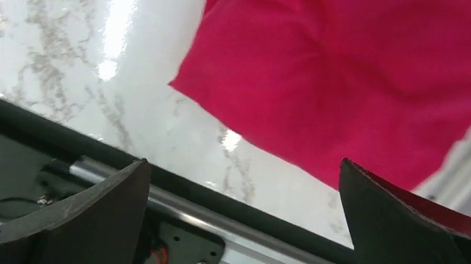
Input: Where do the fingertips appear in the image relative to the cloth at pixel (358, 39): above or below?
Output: In the image, the fingertips are below the cloth at pixel (358, 39).
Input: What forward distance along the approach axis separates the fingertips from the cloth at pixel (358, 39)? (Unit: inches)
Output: That'd be 4.5 in.
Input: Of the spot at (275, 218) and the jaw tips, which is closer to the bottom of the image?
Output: The spot at (275, 218) is nearer the bottom of the image than the jaw tips.
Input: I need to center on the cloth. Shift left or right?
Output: Looks like right.
